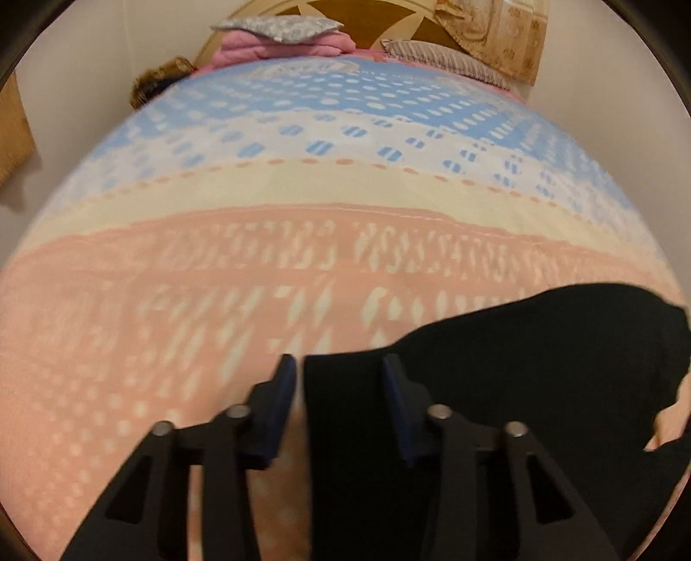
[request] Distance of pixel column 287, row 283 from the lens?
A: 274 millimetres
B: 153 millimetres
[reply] B
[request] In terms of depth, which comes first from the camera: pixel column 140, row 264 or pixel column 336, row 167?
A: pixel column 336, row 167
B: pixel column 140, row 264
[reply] B
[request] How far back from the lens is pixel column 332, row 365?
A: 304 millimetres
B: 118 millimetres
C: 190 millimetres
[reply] B
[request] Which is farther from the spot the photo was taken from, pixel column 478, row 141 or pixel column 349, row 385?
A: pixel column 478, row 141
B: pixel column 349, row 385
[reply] A
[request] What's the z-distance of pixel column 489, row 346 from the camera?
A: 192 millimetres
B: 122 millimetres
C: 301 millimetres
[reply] B
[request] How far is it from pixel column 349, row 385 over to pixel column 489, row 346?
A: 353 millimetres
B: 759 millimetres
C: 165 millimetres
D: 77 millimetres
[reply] D
